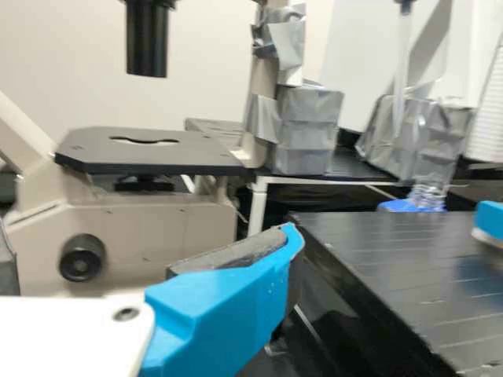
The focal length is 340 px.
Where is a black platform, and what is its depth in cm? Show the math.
Position in the image: (95, 149)
Opposite edges: (57, 149), (229, 153)
Span in pixels = √((229 − 57)² + (153 − 149)²) = 172 px
Actual span ≈ 18.0 cm
Distance from the camera = focal length × actual span ÷ span in pixels = 340 × 18.0 ÷ 172 = 35.6 cm
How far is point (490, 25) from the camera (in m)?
0.472
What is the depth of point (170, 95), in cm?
112.8
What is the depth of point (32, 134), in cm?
36.3
